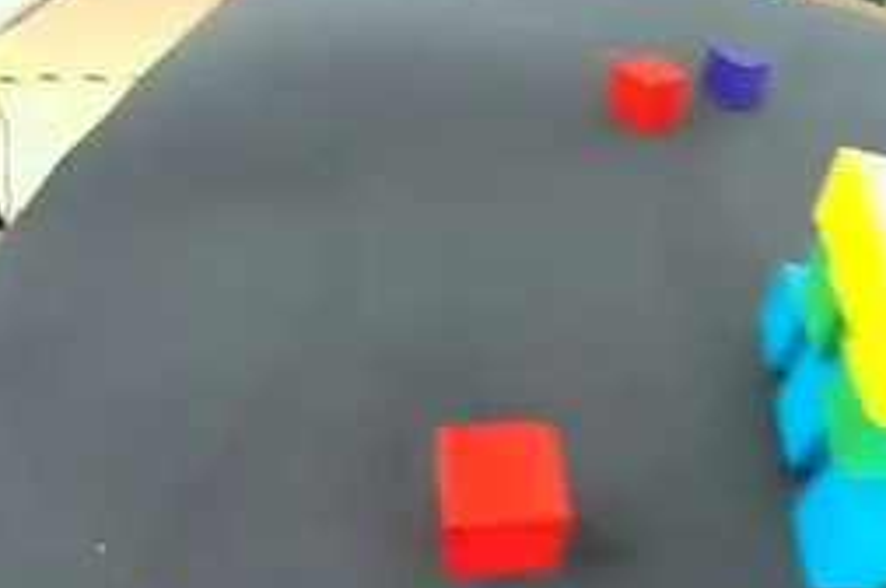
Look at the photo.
Does the red cube @ x=506, y=505 fit in 6.2 centimeters of space side to side? Return a boolean.
Answer:
true
Judging from the image, how far is the red cube @ x=506, y=505 from the blue cube @ x=863, y=530?
Answer:
10.2 centimeters
Is the red cube @ x=506, y=505 nearer to the camera than the purple cube @ x=740, y=75, or the other way round?
Answer:
It looks like the red cube is nearer.
